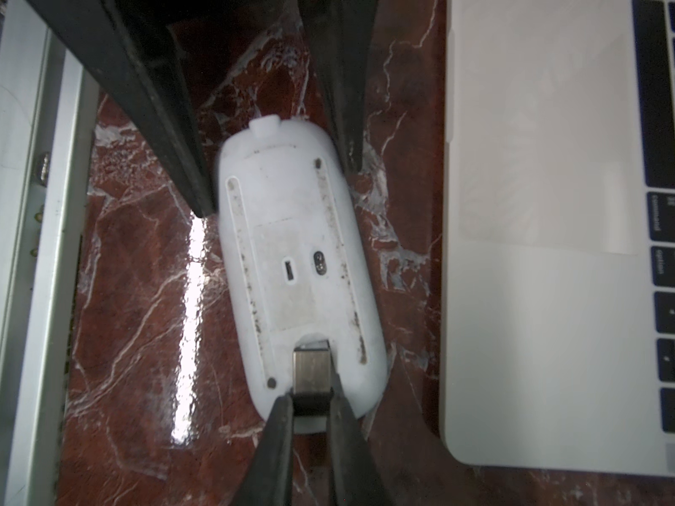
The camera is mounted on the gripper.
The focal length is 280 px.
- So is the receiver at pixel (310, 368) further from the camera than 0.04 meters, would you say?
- Yes.
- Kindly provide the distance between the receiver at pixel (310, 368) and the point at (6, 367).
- 0.131 meters.
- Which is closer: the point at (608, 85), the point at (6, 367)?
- The point at (6, 367).
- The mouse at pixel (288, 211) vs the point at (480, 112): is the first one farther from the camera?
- No.
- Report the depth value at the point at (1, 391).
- 0.105 meters.
